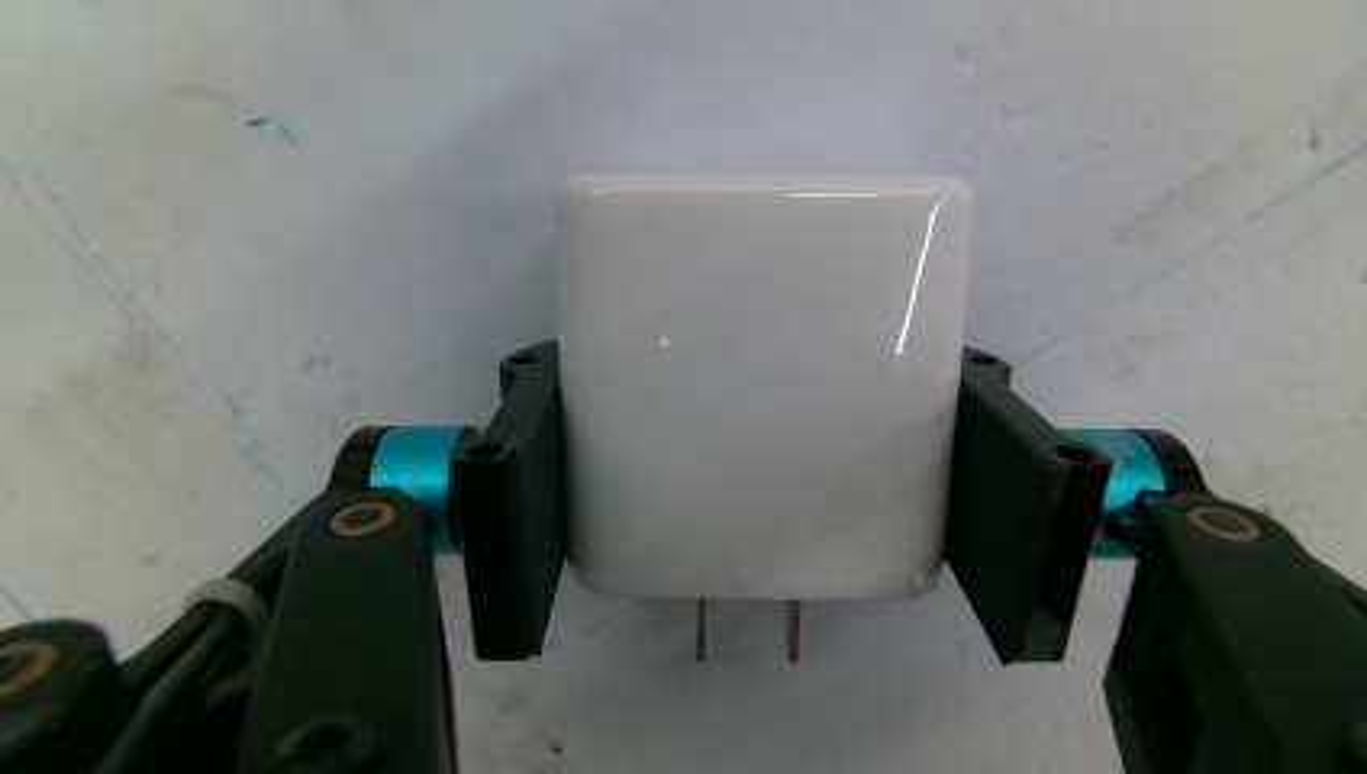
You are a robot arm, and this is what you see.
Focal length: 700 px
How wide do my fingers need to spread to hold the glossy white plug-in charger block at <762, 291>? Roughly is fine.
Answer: about 4 cm
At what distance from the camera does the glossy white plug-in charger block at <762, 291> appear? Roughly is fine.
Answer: about 7 cm
